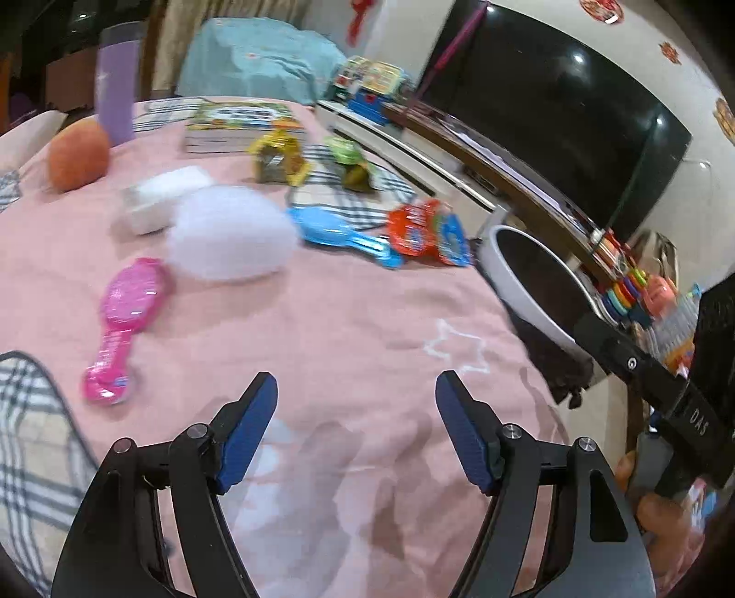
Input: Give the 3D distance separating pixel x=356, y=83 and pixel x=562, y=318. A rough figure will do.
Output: about 158 cm
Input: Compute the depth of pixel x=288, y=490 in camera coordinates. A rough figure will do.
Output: about 11 cm
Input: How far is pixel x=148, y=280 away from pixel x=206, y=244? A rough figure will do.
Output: about 5 cm
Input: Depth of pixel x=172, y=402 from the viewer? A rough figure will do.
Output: about 12 cm
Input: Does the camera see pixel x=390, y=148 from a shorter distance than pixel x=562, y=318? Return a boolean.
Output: false
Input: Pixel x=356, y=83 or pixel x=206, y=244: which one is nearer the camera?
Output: pixel x=206, y=244
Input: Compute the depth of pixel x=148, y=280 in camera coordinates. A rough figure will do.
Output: about 15 cm
